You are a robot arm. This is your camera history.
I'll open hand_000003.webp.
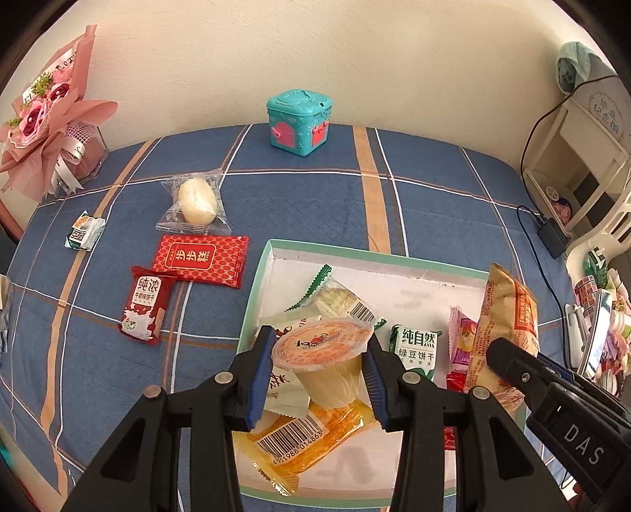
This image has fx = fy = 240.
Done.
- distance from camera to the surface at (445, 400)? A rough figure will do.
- roughly 66 millimeters
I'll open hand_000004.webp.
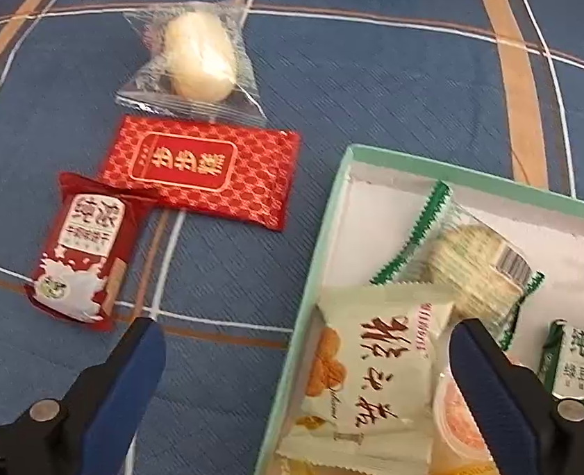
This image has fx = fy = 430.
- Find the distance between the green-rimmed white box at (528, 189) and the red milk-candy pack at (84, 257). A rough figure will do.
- roughly 233 millimeters
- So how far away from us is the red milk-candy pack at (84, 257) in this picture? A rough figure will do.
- roughly 197 millimeters
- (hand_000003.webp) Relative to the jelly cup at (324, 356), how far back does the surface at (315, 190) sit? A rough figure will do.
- roughly 200 millimeters
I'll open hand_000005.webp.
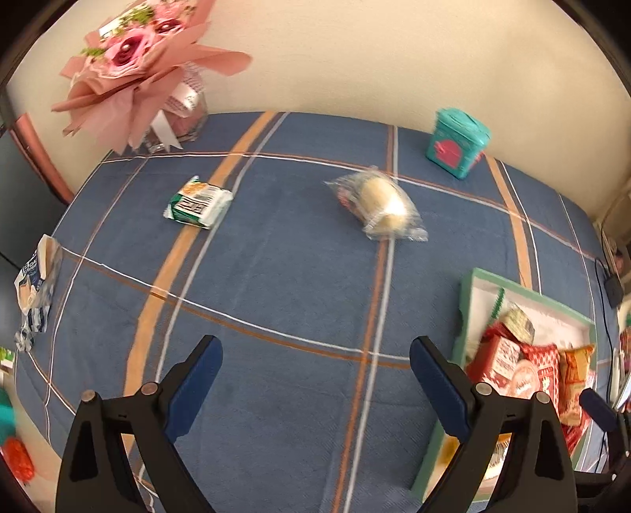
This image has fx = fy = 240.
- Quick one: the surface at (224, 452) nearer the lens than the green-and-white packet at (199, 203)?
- yes
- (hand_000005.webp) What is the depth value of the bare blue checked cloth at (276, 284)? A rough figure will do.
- roughly 232 millimeters
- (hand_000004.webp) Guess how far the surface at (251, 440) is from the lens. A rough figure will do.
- roughly 186 millimeters
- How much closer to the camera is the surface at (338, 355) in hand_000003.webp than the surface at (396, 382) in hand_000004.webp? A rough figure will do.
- 71 millimeters
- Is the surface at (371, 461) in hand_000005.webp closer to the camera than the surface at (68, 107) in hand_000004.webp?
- yes
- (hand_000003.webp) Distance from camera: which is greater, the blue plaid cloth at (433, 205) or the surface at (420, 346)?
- the blue plaid cloth at (433, 205)
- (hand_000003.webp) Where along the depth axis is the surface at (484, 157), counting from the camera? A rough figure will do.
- roughly 403 millimeters
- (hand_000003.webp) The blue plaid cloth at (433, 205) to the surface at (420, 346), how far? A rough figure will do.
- roughly 208 millimeters
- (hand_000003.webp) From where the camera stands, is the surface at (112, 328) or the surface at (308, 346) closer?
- the surface at (308, 346)
